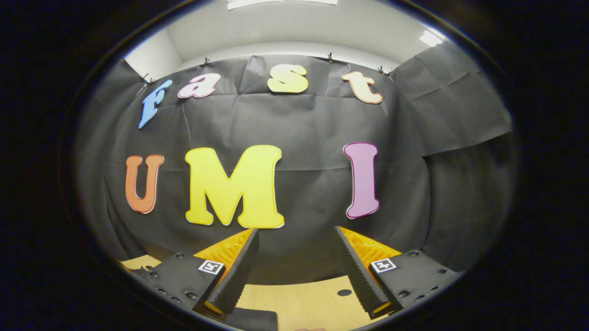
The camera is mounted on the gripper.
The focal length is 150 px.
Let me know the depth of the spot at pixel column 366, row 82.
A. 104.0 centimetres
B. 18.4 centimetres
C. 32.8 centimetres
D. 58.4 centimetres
D
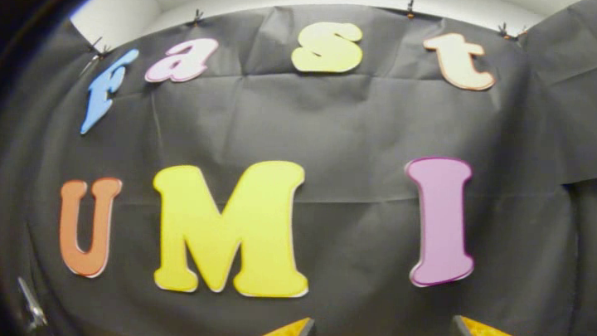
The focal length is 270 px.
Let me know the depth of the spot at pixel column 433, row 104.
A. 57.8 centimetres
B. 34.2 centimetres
A
